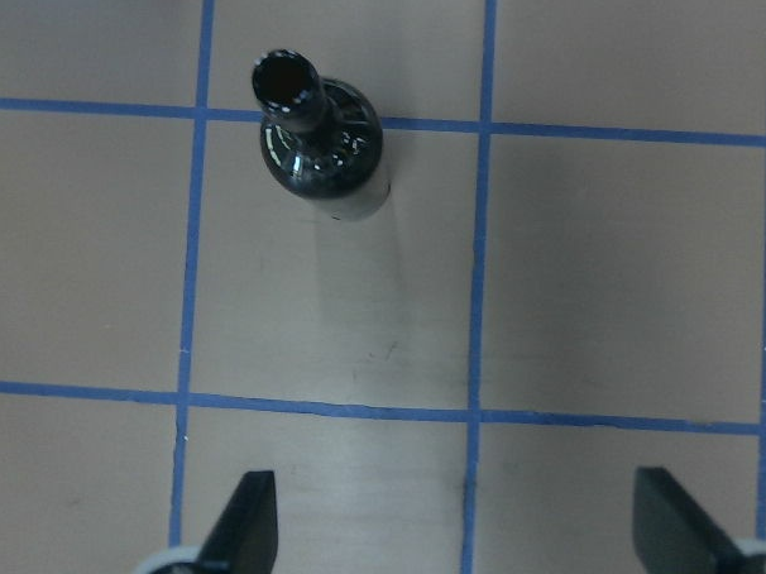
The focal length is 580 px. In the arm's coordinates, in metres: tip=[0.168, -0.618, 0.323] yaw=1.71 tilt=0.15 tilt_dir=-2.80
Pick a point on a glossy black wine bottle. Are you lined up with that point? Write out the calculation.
Glossy black wine bottle: pixel (321, 130)
Going straight down, the gripper lands at: (432, 357)
Error right in the picture ≈ -0.058 m
Error up in the picture ≈ 0.135 m
Picture right, in the arm's axes = (cos(yaw), sin(yaw)) = (cos(1.71), sin(1.71)) = (-0.139, 0.990)
Picture up, in the arm's axes = (-sin(yaw), cos(yaw)) = (-0.990, -0.139)
Move = error right × picture right + error up × picture up = -0.058 × (-0.139, 0.990) + 0.135 × (-0.990, -0.139) = (-0.126, -0.076) m
Target = tip + move = (0.168, -0.618) + (-0.126, -0.076) = (0.042, -0.694) m
Length of the move = √((-0.126)² + (-0.076)²) = 0.147 m
Lined up (within 0.02 m)? 0.147 ≥ 0.02, so no
